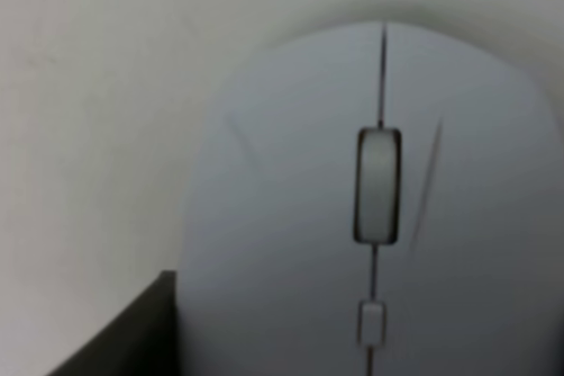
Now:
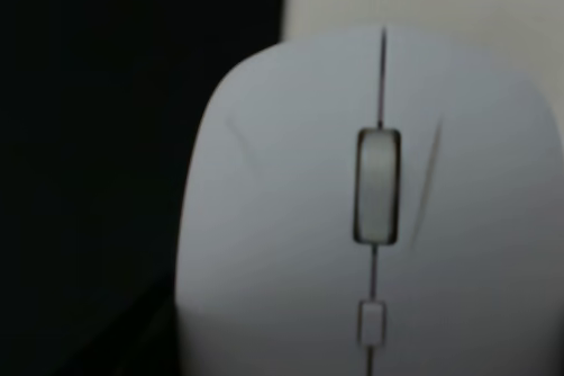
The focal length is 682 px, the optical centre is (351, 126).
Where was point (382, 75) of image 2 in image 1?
moved
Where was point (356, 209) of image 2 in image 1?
moved
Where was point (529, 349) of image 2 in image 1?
moved
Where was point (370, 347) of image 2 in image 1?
moved
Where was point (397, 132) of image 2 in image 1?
moved
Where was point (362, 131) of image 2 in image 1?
moved
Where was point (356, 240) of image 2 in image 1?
moved
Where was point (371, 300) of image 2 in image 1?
moved
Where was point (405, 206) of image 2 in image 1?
moved
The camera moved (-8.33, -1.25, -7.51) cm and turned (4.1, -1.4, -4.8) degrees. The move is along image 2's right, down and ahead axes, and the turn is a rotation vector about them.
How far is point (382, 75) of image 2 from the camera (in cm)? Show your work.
Match in image 1: it moved, so can't triangulate
Depth: about 10.2 cm
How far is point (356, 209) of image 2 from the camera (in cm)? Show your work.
Match in image 1: it moved, so can't triangulate
Depth: about 10.0 cm
